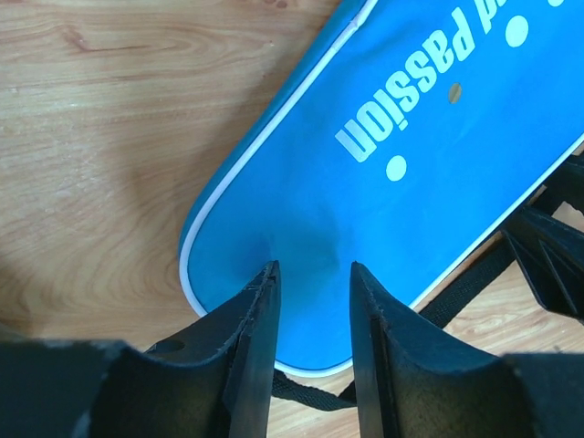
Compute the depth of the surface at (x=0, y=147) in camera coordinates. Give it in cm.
about 14.0 cm
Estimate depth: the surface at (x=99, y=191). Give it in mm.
about 154 mm
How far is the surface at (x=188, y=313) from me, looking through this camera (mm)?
about 181 mm
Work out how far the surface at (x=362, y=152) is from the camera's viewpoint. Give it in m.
about 0.146 m
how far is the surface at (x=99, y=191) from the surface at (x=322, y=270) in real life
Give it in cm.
about 9.1 cm
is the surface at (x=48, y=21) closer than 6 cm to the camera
no
